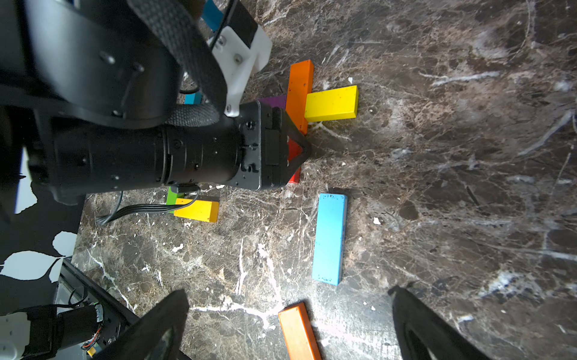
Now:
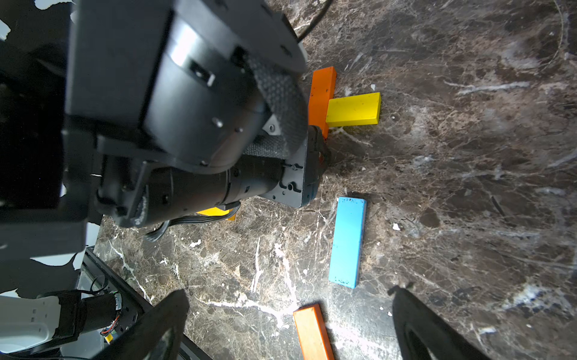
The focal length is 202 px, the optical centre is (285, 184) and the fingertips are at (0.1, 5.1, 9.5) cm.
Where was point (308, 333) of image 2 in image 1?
[294, 333]
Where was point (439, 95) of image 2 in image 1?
[415, 87]
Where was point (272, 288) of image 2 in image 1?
[257, 289]
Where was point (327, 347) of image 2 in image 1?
[313, 346]
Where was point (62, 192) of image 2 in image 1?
out of view
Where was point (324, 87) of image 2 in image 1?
[302, 81]
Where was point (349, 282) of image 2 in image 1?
[332, 279]
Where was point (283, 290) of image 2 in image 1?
[268, 291]
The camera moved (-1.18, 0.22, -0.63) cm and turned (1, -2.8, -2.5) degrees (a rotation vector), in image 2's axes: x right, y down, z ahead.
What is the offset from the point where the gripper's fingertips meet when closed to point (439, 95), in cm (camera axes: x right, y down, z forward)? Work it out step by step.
Same point in image 1: (415, 87)
Lens distortion: small
Corrected for the turn = (415, 87) rotated by (-1, 2.8, 2.5) degrees = (432, 94)
Shift in x = 432 - 439 = -7 px, too small to triangulate
Estimated depth ~ 20.8 cm
Right of the camera ~ 15.9 cm
Down from the camera ~ -8.6 cm
Offset = (right, down, depth) - fingertips = (15.9, -8.6, 20.8) - (0.1, 5.1, 9.5) = (15.8, -13.7, 11.3) cm
Is that point where the fingertips would close? no
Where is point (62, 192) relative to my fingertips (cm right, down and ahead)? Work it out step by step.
Same point in image 1: out of view, so can't triangulate
Estimated depth ~ 8.5 cm
Right of the camera = (x - centre x) * depth / focal length = (62 - 285) * 8.5 / 202 = -9.4 cm
Down from the camera = (y - centre y) * depth / focal length = (192 - 184) * 8.5 / 202 = 0.3 cm
Offset = (right, down, depth) - fingertips = (-9.4, 0.3, 8.5) - (0.1, 5.1, 9.5) = (-9.5, -4.8, -1.0) cm
Is that point where the fingertips would close? no
